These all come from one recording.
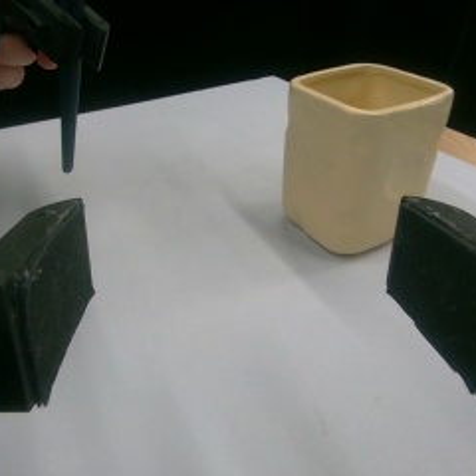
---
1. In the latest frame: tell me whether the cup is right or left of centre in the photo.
Right
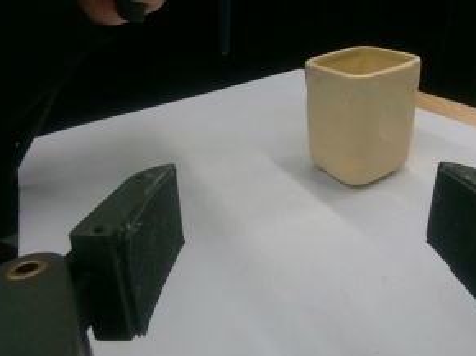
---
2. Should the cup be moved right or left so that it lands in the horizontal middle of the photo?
Left
